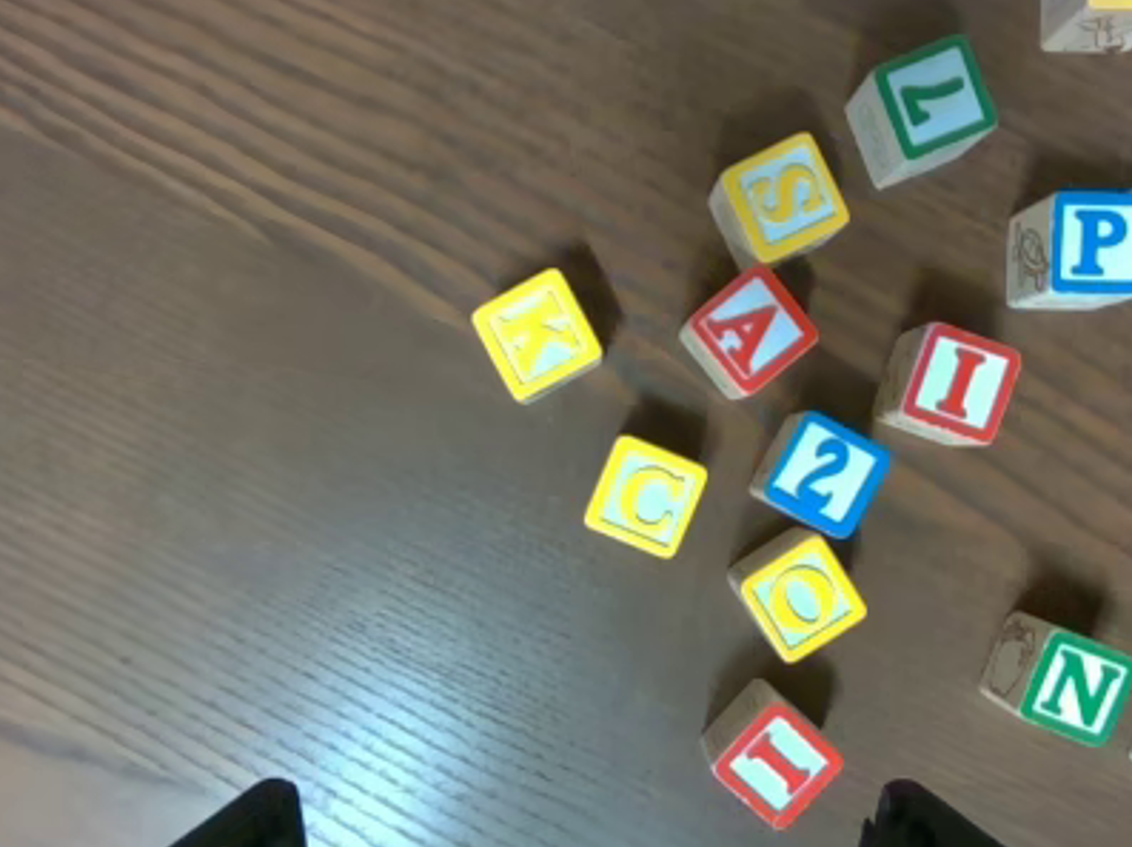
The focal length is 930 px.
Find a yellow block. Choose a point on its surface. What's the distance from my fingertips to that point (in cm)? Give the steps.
Where the fingertips would meet: at (567, 837), depth ≈ 9.5 cm
Yellow block: at (534, 332), depth ≈ 27.5 cm
Ahead = object depth - fingertip depth = 27.5 - 9.5 = 18.0 cm
Right of the fingertips ≈ -1.2 cm
Down from the fingertips ≈ -8.6 cm
Distance = √(ahead² + right² + down²) = √(18.0² + (-1.2)² + (-8.6)²) = 20.0 cm
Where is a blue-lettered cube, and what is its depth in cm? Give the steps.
Pixel: (819, 474)
Opposite edges: (771, 448), (871, 498)
Size in the image = √((871 - 771)² + (498 - 448)²) = 112 px
Actual size ≈ 3.3 cm
Distance from the camera = focal length · actual size / size in the image = 930 · 3.3 / 112 = 27.4 cm
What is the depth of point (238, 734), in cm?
31.6
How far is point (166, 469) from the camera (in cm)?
31.0
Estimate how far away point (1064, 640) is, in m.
0.28
